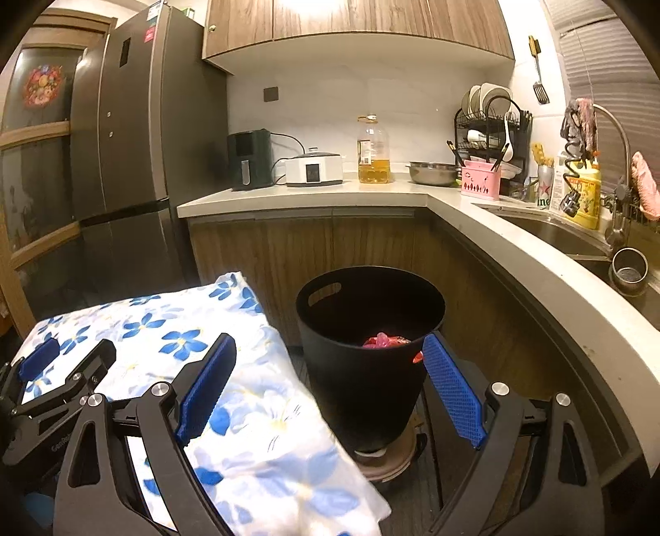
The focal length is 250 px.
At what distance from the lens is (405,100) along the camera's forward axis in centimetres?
113.0

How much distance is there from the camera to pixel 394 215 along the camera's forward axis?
86.4 cm

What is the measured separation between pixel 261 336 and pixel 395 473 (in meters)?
0.431

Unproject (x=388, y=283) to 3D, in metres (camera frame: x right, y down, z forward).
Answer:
(0.110, 0.024, 0.455)

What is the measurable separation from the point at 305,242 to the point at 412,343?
71.3cm

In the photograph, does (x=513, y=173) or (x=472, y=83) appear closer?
(x=513, y=173)

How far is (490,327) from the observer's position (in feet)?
1.397

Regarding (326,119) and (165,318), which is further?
(326,119)

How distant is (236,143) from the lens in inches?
42.33

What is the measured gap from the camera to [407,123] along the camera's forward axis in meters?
1.186

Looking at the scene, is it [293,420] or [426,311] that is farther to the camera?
[426,311]

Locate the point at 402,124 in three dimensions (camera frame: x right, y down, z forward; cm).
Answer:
(40.4, -79.6, 119.2)

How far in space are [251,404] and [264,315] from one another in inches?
8.33

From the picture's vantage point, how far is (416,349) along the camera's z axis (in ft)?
0.905

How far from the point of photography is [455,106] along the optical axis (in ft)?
3.612

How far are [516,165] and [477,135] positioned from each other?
23.4 centimetres

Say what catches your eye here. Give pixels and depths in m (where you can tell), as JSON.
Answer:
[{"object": "cloth", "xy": [231, 371]}, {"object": "cabinet", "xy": [474, 280], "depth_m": 0.510}, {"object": "counter", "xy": [536, 268], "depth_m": 0.254}, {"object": "bin", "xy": [367, 355], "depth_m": 0.267}]

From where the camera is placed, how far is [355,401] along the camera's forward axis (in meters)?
0.314
